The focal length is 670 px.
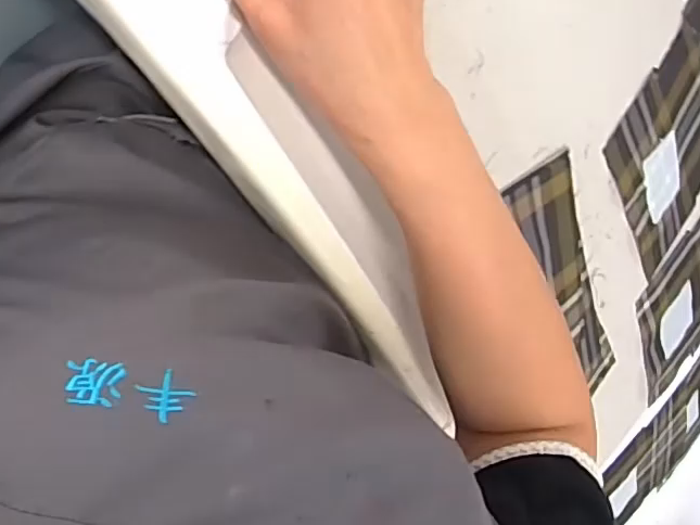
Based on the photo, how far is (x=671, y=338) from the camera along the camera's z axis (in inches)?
23.46

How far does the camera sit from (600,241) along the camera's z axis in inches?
19.20

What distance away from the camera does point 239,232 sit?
0.35 meters

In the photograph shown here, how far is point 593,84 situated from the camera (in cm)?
44.2

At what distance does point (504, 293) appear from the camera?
0.32 meters

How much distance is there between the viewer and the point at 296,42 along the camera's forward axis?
26.0cm

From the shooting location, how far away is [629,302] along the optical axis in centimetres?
53.8

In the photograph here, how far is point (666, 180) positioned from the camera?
1.694 feet

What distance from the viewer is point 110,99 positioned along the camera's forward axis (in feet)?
1.48
